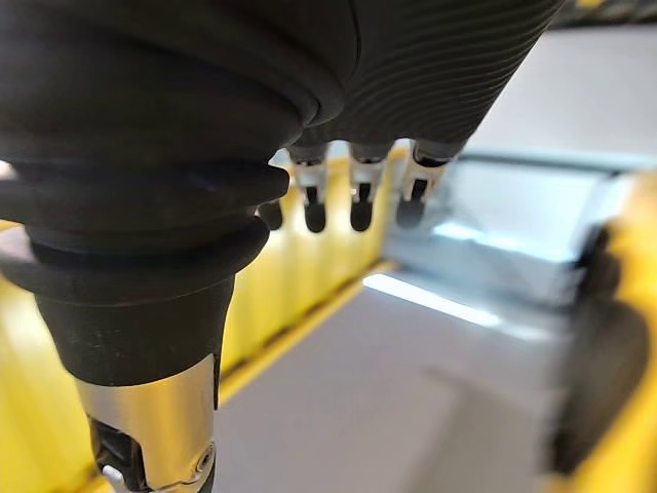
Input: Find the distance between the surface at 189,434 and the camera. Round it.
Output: The surface at 189,434 has a depth from the camera of 3 in.
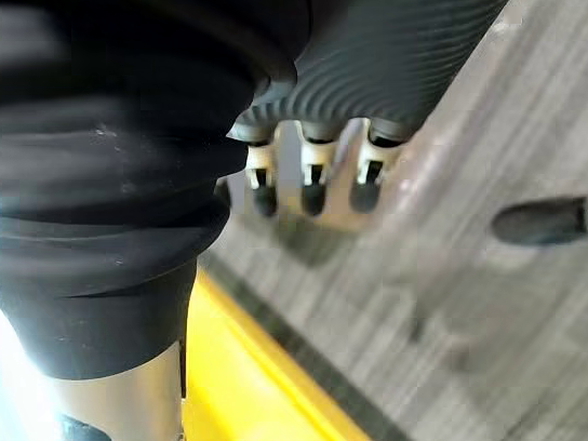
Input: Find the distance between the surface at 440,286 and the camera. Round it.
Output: The surface at 440,286 has a depth from the camera of 23 in.
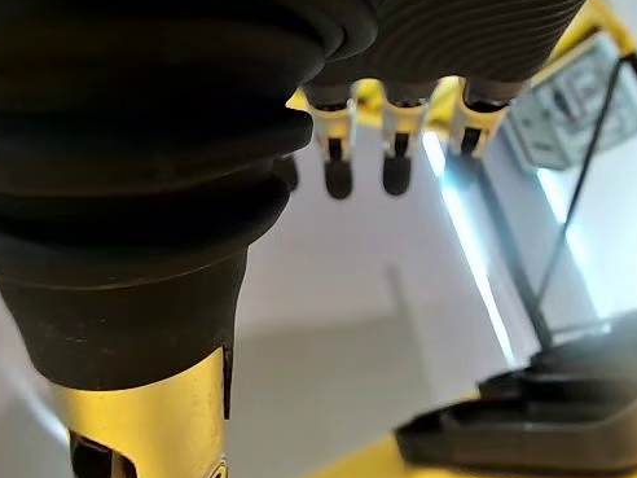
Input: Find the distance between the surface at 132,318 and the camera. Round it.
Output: The surface at 132,318 has a depth from the camera of 3 in.
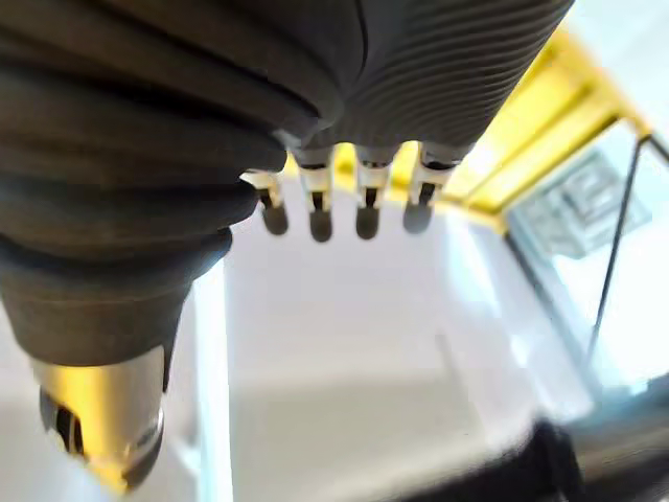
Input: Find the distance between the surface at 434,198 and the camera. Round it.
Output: The surface at 434,198 has a depth from the camera of 6 in.
